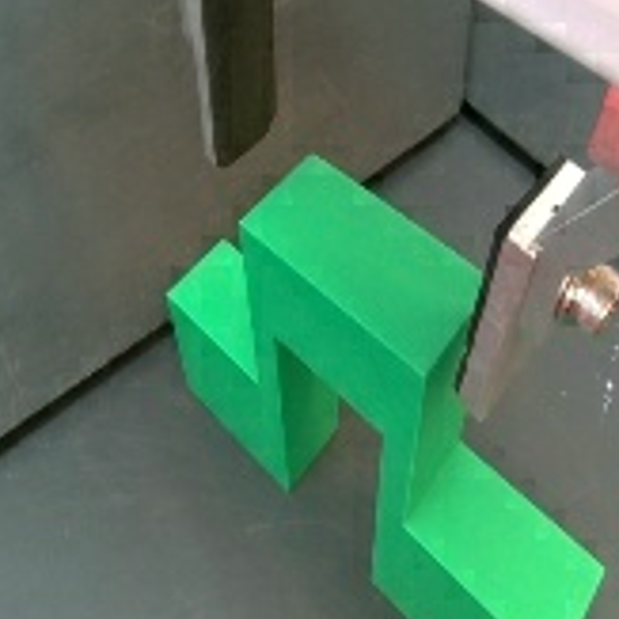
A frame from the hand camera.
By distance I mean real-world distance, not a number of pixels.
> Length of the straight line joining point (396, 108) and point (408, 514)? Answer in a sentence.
Point (396, 108) and point (408, 514) sit about 7.6 inches from each other.
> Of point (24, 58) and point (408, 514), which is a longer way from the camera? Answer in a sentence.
When point (24, 58) and point (408, 514) are compared by camera distance, the farther is point (24, 58).
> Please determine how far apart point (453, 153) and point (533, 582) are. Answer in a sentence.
distance from point (453, 153) to point (533, 582) is roughly 8.3 inches
